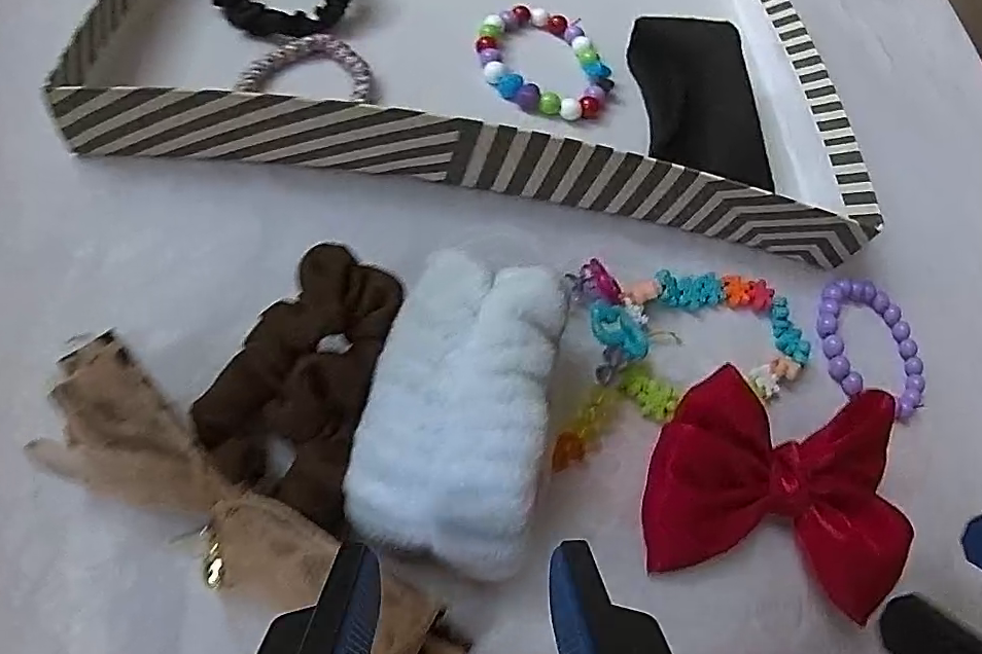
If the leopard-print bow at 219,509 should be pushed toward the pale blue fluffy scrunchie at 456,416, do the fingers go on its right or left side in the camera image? left
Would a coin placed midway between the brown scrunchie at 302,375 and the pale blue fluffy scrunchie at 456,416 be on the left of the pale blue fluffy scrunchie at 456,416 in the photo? yes
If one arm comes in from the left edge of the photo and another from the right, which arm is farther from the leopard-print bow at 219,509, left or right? right
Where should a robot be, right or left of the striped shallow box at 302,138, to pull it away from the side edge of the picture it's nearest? right
